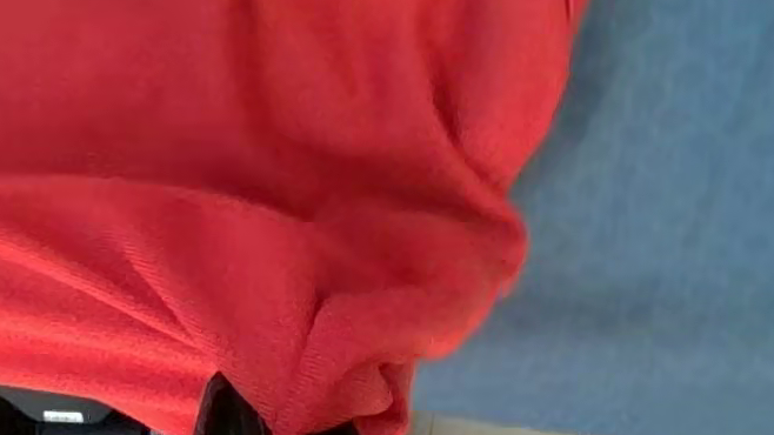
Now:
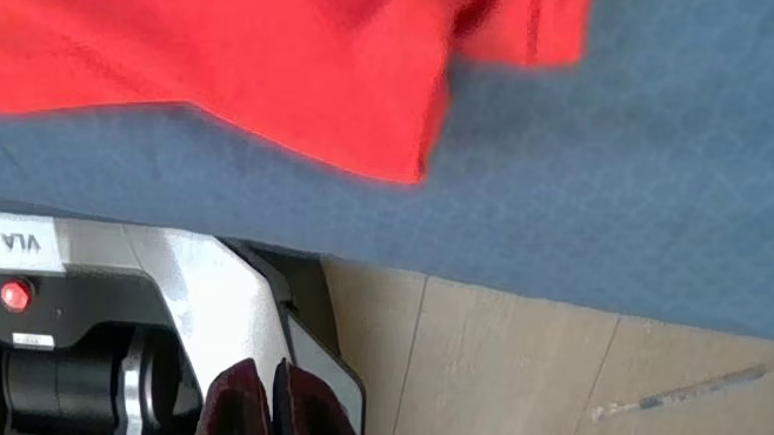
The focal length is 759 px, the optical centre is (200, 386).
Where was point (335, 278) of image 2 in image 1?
hidden
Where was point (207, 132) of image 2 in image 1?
hidden
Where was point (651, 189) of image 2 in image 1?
[604, 364]
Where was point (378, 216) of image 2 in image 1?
hidden
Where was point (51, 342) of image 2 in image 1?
[80, 418]
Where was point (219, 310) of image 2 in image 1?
hidden
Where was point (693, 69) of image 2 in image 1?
[628, 270]
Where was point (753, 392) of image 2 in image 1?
out of view
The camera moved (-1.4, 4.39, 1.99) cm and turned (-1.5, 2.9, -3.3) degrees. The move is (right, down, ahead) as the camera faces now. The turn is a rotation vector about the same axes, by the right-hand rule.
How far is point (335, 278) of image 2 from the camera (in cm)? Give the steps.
In image 1: hidden, so can't triangulate
Depth ~ 84.0 cm
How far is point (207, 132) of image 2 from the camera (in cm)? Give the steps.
In image 1: hidden, so can't triangulate
Depth ~ 21.5 cm
